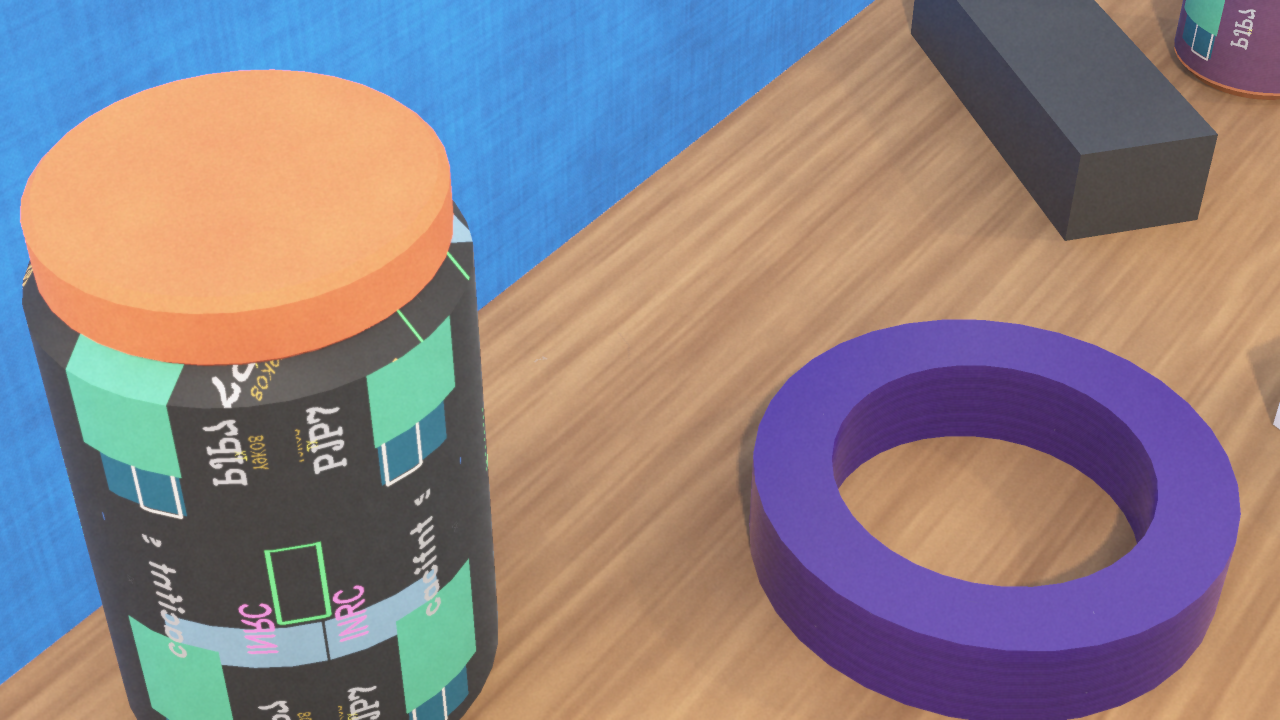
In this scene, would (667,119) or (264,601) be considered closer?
(264,601)

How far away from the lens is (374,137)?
0.34m

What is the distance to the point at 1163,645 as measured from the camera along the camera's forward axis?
404mm

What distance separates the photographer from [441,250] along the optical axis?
1.100ft

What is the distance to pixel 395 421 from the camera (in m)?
0.33

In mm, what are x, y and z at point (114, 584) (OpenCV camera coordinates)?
(-103, 44, 362)

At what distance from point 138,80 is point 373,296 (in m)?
0.34

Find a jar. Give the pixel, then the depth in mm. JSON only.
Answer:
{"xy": [269, 398], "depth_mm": 317}

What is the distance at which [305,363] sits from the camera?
0.32 metres

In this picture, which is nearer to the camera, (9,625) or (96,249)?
(96,249)

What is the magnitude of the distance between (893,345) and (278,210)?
7.60 inches

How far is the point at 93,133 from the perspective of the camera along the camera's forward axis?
1.135 ft

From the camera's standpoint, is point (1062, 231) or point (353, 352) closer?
point (353, 352)

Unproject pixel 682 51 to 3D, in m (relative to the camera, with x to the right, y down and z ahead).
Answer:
(0.021, -0.154, 0.922)

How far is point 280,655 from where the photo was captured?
1.173ft

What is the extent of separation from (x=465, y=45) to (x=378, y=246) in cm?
46.6

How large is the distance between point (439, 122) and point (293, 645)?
1.469ft

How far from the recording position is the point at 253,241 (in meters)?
0.32
